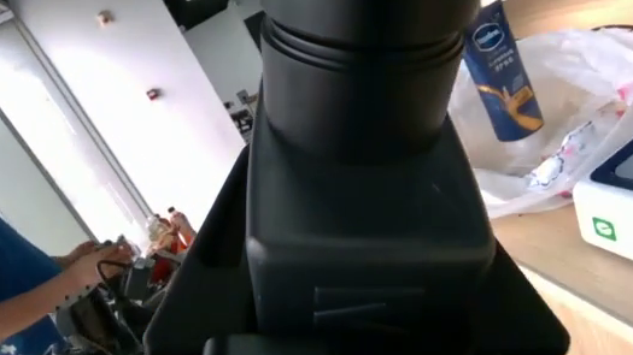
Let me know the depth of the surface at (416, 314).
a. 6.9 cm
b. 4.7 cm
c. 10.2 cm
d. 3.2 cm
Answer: a.
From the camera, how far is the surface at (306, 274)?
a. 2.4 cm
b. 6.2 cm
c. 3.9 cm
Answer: b.
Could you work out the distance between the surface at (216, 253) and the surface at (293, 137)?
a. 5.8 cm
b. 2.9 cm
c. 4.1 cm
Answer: b.
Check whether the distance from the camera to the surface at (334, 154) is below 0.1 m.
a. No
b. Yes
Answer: b.
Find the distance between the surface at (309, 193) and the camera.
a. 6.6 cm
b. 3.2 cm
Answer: a.
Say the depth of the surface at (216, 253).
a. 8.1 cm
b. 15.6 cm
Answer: a.
